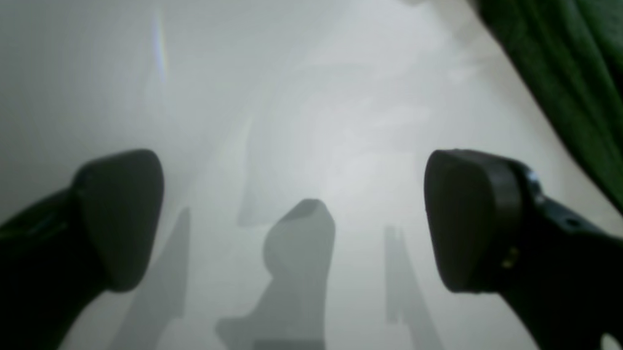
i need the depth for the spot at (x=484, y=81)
Roughly 19.9 centimetres.
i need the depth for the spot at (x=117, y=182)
Roughly 7.4 centimetres.
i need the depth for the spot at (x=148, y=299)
Roughly 14.4 centimetres.
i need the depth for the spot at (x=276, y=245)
Roughly 16.0 centimetres.
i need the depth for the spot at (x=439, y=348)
Roughly 16.8 centimetres.
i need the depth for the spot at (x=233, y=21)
Roughly 17.3 centimetres.
